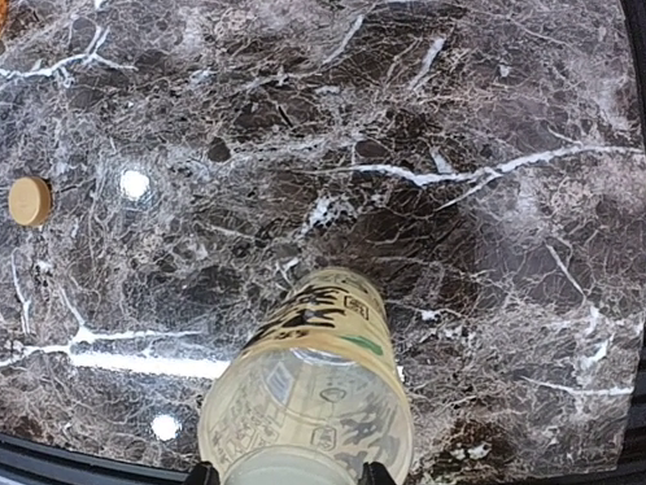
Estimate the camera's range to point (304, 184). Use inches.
10.9 in
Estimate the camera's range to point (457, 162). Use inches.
10.5 in
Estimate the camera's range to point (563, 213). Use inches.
10.2 in
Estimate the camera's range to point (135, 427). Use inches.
12.1 in
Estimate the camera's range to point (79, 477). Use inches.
12.6 in
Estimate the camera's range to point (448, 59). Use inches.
10.2 in
